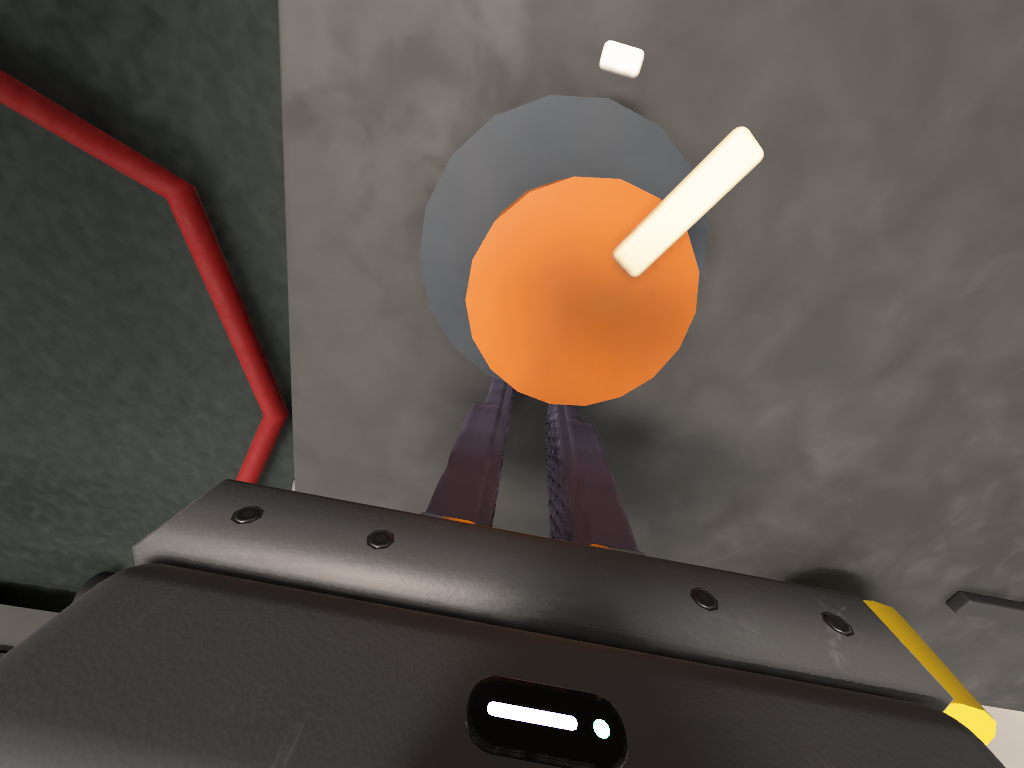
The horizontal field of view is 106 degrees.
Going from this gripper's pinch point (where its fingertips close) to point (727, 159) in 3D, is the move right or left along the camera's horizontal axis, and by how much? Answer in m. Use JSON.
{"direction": "right", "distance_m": 0.041}

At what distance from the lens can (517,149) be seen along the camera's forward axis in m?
0.144

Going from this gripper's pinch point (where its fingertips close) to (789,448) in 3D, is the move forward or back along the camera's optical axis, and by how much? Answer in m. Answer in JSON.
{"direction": "forward", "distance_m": 0.028}

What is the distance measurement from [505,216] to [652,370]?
0.063 m

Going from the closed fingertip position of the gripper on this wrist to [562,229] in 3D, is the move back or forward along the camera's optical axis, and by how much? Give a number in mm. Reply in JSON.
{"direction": "back", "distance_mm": 107}

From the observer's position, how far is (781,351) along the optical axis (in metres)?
0.208

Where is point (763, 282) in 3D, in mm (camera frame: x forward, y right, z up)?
(191, 125, 50)

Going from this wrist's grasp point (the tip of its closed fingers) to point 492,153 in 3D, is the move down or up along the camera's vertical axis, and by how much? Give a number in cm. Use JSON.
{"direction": "up", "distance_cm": 9.5}

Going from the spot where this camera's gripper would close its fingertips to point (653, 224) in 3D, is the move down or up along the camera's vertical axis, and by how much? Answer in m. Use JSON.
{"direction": "up", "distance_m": 0.049}

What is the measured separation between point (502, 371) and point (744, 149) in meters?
0.082

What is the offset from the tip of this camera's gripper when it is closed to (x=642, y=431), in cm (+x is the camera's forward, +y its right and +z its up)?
(2.5, 6.9, -2.0)

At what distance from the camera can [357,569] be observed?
6.2 cm

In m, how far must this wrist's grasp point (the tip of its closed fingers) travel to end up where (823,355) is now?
0.160

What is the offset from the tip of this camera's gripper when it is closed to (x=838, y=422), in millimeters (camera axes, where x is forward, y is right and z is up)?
(19, 182, -14)

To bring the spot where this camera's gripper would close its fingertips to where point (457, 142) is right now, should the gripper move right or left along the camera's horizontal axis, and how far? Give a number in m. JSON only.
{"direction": "left", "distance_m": 0.034}

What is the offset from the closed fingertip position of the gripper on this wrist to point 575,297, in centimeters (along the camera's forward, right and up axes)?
(-9.9, 0.8, 3.3)

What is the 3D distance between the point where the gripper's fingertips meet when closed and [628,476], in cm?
9.2

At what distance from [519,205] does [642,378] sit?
0.062 meters

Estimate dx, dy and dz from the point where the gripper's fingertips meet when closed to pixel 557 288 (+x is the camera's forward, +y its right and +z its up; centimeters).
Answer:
(-10.0, 0.3, 3.5)

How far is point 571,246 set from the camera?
10.3 centimetres
